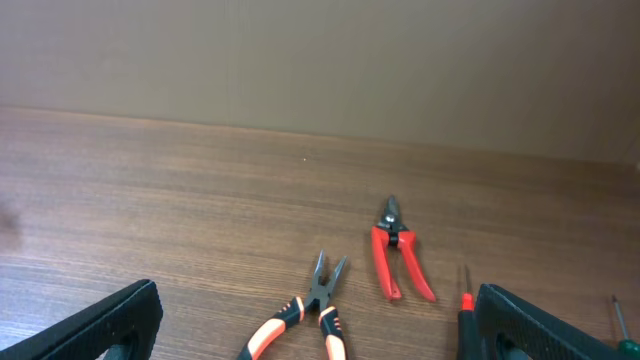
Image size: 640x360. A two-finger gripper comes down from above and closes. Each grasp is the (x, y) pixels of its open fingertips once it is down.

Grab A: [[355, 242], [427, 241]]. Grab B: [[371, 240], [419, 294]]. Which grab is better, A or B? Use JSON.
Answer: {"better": "A", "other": "too_narrow"}

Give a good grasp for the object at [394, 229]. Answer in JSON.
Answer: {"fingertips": [[361, 240], [422, 244]]}

